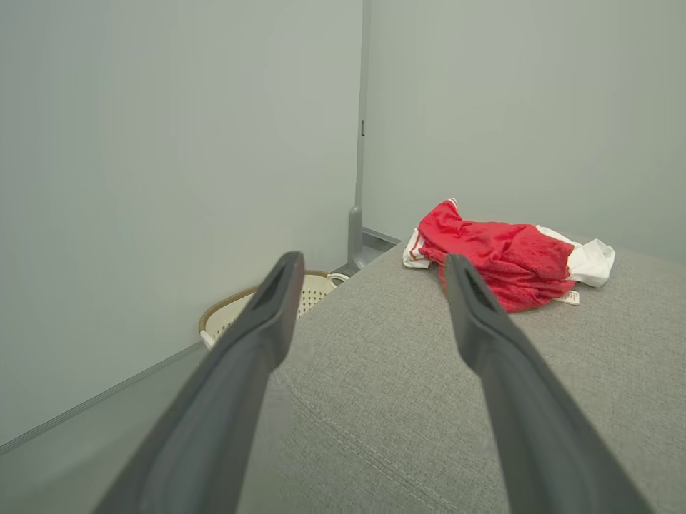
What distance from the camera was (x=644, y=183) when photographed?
2.219ft

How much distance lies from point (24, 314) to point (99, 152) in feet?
0.78

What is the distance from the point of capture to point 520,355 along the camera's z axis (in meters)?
0.07

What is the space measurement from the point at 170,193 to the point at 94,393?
0.35 m

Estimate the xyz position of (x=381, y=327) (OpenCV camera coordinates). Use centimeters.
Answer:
(3.9, 7.0, 35.0)

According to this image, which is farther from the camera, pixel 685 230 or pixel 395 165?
pixel 395 165

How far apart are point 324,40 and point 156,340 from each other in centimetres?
63.3

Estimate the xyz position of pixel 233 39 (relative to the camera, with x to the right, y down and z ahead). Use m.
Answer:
(-0.169, -0.336, 0.528)

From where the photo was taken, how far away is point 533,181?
813mm

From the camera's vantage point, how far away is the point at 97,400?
1.951ft

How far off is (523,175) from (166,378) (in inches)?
34.93

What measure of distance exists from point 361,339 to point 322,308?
76 mm

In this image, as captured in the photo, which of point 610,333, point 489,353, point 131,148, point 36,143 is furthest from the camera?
point 131,148

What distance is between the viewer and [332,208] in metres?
0.85

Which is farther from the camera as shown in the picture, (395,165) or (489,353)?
(395,165)

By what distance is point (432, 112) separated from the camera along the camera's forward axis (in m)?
0.90

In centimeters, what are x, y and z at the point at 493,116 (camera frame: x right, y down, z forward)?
(36.3, -34.0, 81.2)

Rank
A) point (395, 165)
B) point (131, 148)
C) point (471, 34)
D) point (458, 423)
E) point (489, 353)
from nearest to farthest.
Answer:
point (489, 353), point (458, 423), point (131, 148), point (471, 34), point (395, 165)

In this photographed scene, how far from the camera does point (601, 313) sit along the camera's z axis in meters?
0.35

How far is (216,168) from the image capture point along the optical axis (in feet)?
1.94

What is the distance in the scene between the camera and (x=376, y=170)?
1.08 meters

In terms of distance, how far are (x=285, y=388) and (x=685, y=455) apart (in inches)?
12.07

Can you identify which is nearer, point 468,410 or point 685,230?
point 468,410
